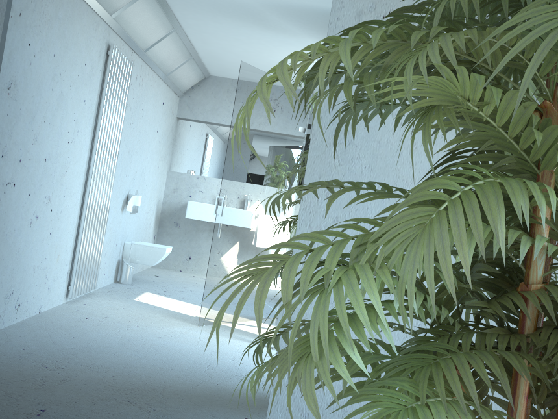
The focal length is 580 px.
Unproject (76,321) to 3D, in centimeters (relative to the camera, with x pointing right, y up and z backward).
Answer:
(-69, -38, -196)

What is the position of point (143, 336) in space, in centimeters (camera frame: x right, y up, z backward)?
(-46, -43, -196)

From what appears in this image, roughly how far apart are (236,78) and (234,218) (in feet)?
1.56

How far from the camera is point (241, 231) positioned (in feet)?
6.41

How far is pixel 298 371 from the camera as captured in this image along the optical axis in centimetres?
83

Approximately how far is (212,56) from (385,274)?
57.4 inches

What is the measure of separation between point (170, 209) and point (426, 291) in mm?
1242

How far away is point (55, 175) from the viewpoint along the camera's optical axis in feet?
6.45

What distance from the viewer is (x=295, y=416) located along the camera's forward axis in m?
1.93

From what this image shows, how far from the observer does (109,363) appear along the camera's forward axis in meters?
1.96

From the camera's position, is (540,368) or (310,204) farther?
(310,204)

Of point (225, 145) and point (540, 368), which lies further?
point (225, 145)

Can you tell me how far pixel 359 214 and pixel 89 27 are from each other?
1.12 meters

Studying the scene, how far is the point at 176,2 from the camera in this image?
6.42 feet

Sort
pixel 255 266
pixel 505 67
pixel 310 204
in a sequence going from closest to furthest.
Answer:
pixel 255 266, pixel 505 67, pixel 310 204

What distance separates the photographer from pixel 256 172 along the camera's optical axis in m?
1.95

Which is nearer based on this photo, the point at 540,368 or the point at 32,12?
the point at 540,368

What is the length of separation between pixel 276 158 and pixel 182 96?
386mm

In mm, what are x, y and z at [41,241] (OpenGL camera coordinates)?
(-811, -110, -1967)

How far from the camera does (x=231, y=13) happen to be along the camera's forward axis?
6.41 feet

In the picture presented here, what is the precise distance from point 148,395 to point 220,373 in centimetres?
26

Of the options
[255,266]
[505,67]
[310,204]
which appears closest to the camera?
[255,266]

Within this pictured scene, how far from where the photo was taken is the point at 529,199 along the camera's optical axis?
852mm
